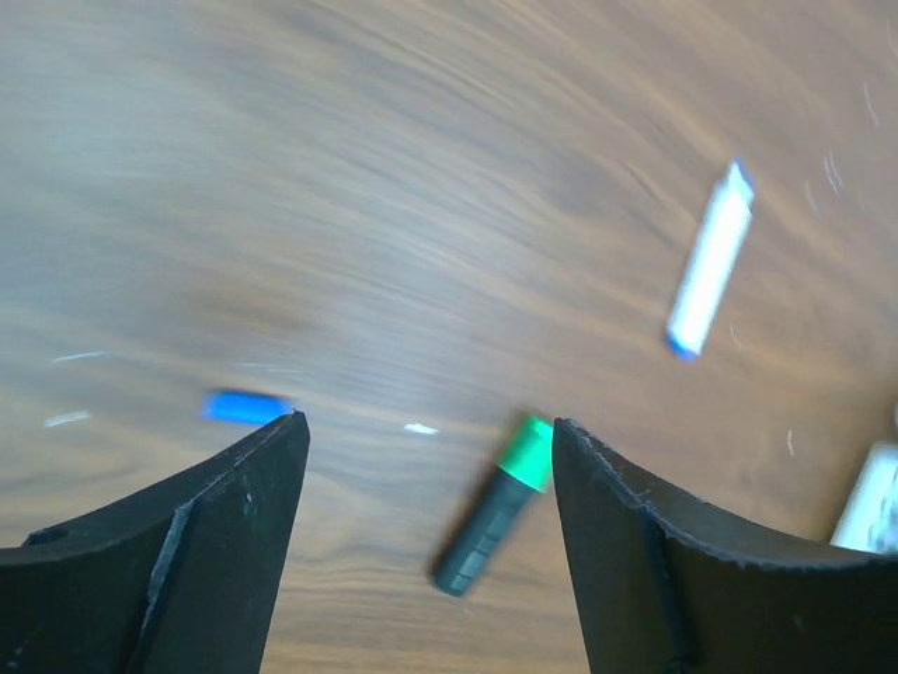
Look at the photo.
### How long is the white blue-tipped pen at pixel (727, 216) please?
a. 55 mm b. 38 mm c. 115 mm d. 79 mm
c

### Say the depth of the green-capped black marker at pixel (522, 473).
a. 286 mm b. 476 mm
a

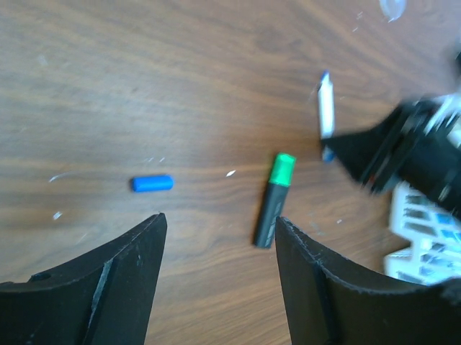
### How long is the green cap at pixel (284, 164) please?
a. 23 mm b. 34 mm
b

### Say the depth of the blue cap at pixel (160, 182).
a. 227 mm b. 324 mm c. 159 mm
a

